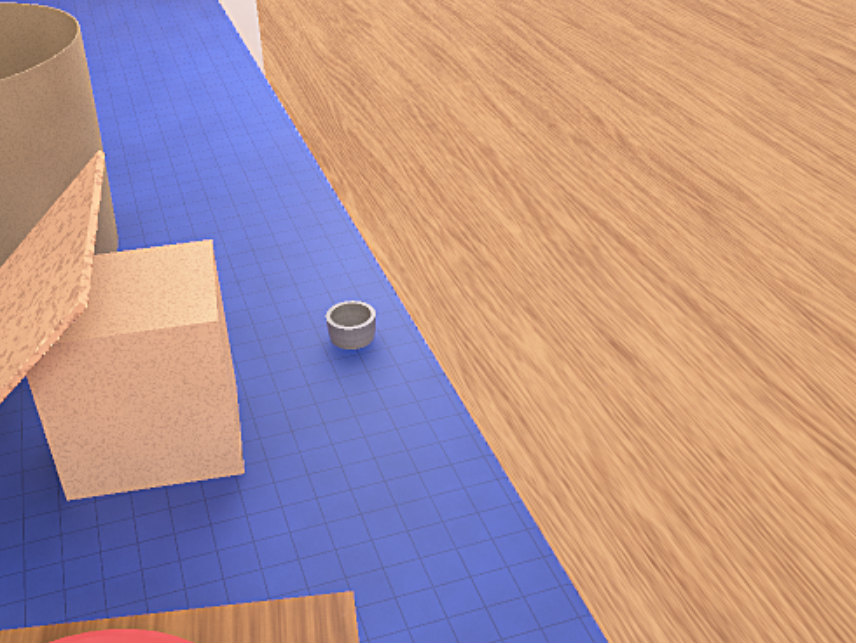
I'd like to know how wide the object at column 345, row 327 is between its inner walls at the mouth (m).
~0.025 m

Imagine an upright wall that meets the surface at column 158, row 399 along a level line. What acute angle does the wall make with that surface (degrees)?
~0°

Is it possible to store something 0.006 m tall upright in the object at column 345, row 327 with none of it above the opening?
Yes

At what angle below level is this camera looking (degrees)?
~35°

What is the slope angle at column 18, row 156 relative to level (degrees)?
~88°

